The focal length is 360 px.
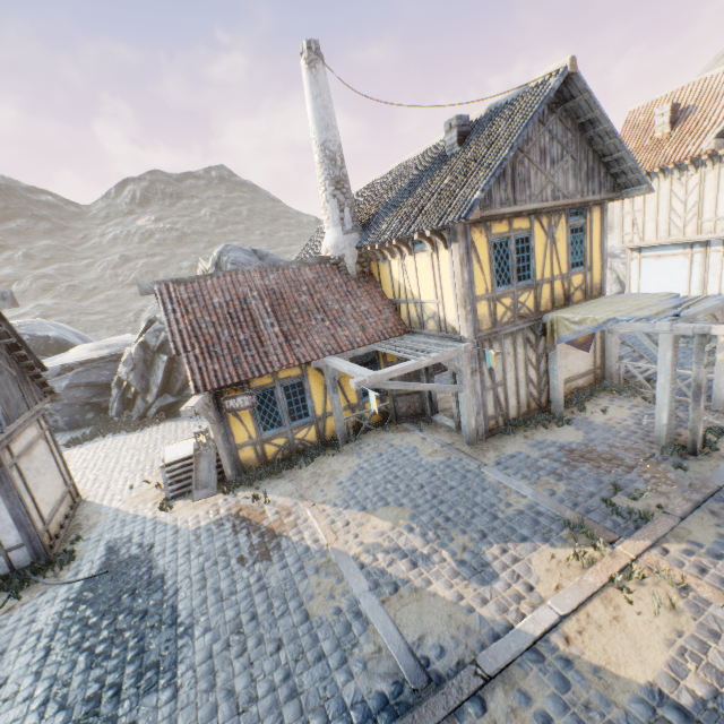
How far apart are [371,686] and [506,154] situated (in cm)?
975

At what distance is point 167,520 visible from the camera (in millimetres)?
9141

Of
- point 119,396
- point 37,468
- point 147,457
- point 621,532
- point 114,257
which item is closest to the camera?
point 621,532

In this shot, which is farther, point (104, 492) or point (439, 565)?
point (104, 492)

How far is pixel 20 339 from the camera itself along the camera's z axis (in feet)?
30.8

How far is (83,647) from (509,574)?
726 cm

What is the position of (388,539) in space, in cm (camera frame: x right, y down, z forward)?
(53, 355, 725)

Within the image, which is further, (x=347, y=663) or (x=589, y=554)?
(x=589, y=554)

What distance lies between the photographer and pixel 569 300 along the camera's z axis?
1084 cm

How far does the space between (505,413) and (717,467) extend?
4.45 meters

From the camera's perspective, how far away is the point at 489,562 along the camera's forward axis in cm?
631

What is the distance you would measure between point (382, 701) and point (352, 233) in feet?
38.0

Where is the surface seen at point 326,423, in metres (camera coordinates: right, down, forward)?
(-1.12, 1.93, 11.36)

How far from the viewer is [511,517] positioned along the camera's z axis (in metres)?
7.24

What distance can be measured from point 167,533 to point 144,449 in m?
6.41

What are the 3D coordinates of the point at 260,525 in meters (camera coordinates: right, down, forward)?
(-2.33, 3.77, 8.34)

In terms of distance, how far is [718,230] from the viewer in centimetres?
1342

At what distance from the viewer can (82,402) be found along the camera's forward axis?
722 inches

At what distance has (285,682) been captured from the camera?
502cm

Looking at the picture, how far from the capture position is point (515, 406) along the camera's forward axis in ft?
34.8

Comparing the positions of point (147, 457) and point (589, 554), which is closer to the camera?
point (589, 554)

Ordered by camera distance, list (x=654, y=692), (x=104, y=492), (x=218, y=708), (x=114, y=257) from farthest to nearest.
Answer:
(x=114, y=257), (x=104, y=492), (x=218, y=708), (x=654, y=692)

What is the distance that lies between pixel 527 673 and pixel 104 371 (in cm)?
2196
